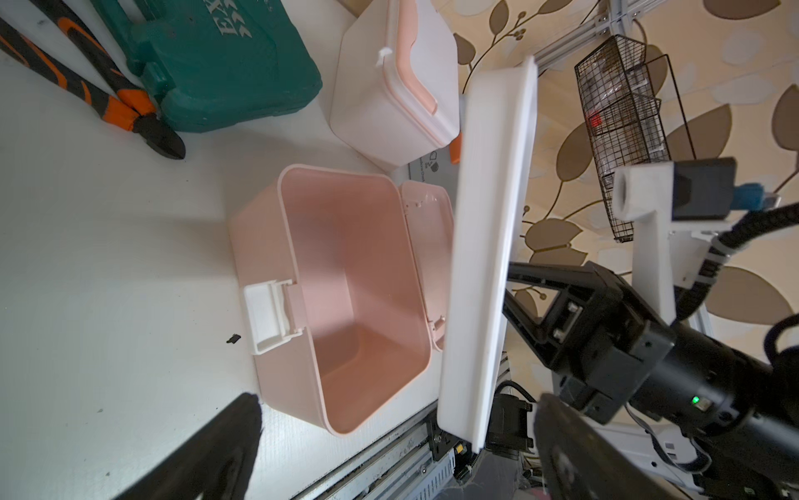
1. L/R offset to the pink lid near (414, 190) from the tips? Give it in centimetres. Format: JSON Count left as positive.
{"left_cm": -2.1}
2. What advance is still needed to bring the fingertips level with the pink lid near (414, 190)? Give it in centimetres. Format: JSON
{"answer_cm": 28.4}
